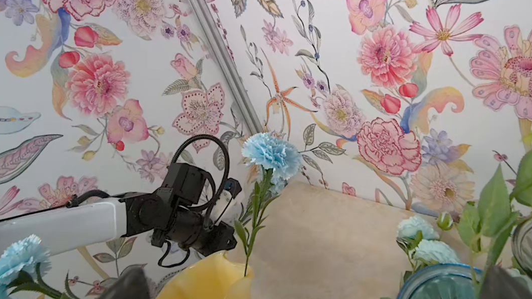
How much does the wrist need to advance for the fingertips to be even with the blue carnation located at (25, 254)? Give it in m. 0.179 meters
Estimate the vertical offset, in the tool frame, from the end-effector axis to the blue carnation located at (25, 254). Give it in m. down: 0.199 meters
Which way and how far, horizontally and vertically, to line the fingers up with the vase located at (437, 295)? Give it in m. right: 0.117 meters, down: 0.214 meters
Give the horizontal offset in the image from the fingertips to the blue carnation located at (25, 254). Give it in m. left: 0.299 meters
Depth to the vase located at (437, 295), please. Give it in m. 0.324 meters
